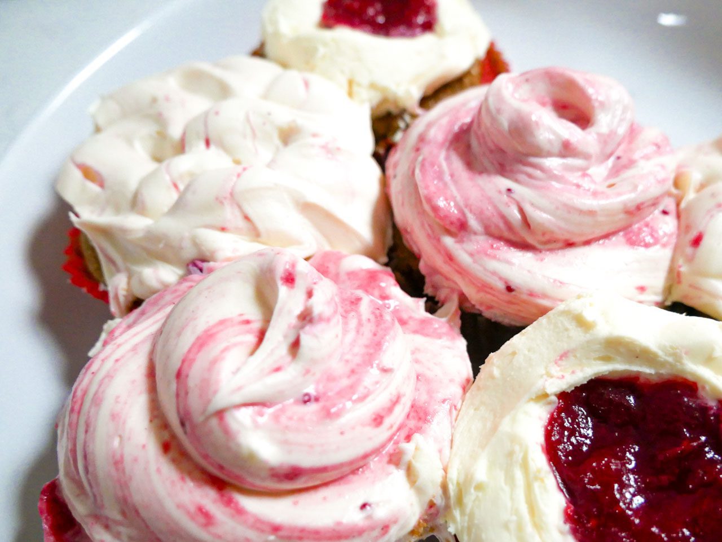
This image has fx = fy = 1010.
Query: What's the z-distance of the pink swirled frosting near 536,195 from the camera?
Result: 21.3 centimeters
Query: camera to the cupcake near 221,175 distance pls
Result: 22.7 centimeters
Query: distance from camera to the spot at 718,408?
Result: 18.9 centimeters
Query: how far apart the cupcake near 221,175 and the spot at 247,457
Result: 7.3 centimeters
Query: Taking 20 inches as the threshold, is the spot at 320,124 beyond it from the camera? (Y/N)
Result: N
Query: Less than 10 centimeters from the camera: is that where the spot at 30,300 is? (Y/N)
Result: N
